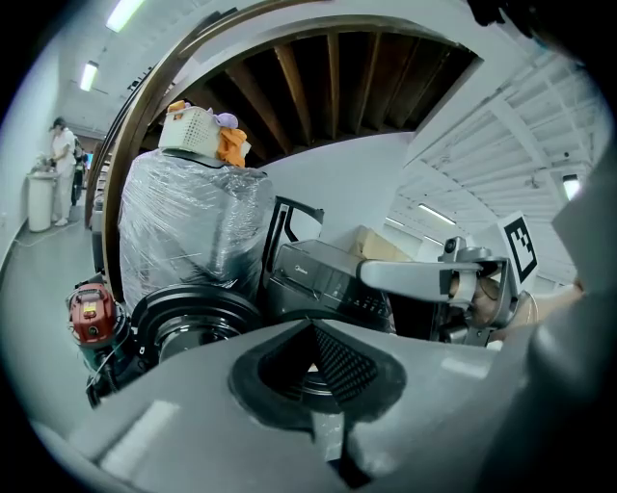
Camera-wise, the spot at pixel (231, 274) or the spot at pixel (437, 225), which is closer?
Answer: The spot at pixel (231, 274)
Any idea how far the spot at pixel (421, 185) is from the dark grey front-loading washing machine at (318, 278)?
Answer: Roughly 3266 mm
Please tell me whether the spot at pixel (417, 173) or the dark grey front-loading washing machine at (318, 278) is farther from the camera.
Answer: The spot at pixel (417, 173)
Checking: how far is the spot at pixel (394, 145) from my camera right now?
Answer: Roughly 1435 mm
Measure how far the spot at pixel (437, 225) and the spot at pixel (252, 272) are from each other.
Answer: Roughly 4615 mm
